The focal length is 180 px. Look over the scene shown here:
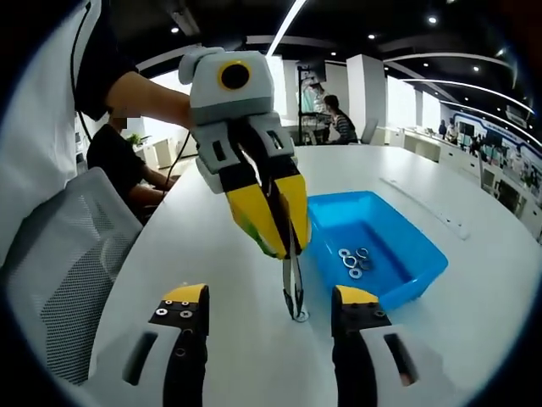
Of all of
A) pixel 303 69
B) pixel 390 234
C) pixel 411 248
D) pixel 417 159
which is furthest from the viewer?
pixel 303 69

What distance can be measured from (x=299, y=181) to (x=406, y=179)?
0.485 meters

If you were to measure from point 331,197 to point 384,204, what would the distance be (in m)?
0.078

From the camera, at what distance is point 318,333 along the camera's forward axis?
0.124 meters

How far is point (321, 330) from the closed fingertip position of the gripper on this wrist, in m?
0.061

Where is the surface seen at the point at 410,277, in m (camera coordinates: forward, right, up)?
(0.151, 0.161, -0.082)

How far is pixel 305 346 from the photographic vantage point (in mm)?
115

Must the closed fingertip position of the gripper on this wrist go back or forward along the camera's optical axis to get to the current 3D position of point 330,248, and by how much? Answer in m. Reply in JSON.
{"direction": "forward", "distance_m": 0.027}

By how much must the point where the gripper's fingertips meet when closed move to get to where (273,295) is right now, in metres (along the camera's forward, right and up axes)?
(0.040, -0.002, -0.027)

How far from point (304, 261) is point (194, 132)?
18.0 centimetres

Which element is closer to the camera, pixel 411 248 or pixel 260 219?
pixel 260 219

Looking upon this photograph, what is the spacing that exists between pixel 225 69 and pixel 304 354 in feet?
0.770

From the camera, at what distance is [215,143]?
0.130m

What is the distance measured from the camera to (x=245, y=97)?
12.9cm

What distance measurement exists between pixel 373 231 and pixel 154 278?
30.9 cm

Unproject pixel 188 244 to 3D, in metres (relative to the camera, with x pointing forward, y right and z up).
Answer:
(0.239, -0.123, -0.054)

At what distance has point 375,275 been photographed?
0.169m

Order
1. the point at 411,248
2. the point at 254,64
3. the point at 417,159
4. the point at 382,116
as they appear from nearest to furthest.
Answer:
the point at 254,64 < the point at 411,248 < the point at 417,159 < the point at 382,116

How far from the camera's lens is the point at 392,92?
334.6 centimetres

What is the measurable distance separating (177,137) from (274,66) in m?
2.987

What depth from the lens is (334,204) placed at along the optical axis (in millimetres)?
239

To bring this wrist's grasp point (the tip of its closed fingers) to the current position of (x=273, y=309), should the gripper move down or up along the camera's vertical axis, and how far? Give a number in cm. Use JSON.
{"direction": "down", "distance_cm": 3.5}

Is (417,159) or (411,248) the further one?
(417,159)

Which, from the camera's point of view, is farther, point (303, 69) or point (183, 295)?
point (303, 69)

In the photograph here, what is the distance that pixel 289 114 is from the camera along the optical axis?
12.890 ft

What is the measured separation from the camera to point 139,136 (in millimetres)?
2785

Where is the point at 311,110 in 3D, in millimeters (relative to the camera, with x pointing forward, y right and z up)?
(1716, 424, 1051)
